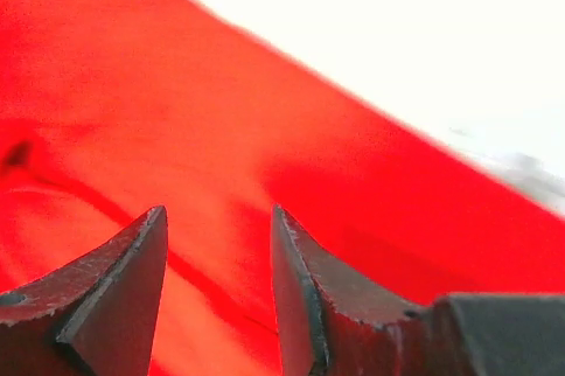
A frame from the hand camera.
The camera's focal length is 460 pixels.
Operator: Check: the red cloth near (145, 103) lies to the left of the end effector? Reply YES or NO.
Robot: YES
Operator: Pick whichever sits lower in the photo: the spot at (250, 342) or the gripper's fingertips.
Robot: the spot at (250, 342)
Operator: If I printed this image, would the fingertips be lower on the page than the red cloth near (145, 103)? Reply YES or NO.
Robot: YES
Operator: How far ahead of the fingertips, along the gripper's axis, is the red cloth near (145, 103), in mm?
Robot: 70 millimetres
